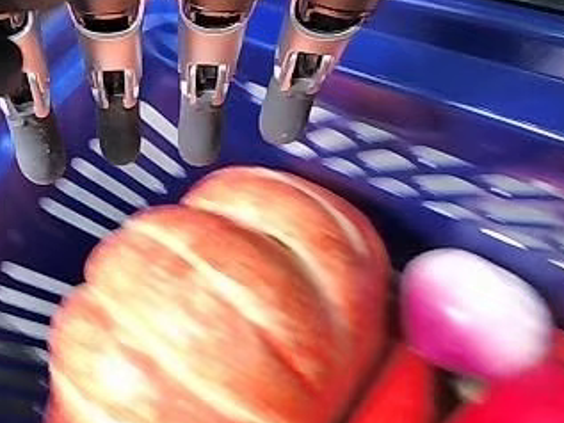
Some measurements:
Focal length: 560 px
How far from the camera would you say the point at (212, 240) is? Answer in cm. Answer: ~25.8cm
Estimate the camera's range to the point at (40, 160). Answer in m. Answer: ~0.149m
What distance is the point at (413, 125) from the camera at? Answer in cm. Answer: ~26.1cm
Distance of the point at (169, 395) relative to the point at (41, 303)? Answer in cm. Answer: ~13.7cm
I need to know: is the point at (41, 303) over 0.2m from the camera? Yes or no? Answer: yes
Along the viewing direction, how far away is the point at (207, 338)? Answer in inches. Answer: ~9.2in
